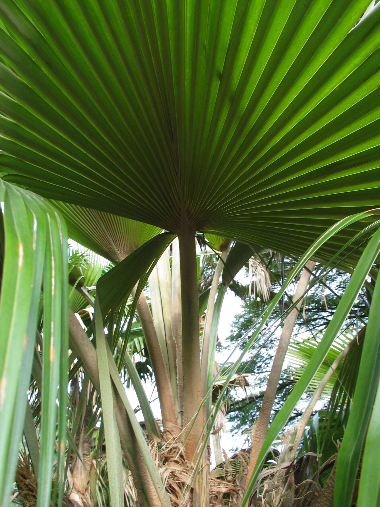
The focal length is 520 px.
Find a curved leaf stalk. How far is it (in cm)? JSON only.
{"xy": [276, 370], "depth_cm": 218.5}
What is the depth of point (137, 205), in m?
1.90
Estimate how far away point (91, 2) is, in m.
1.40
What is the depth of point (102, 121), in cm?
162.8
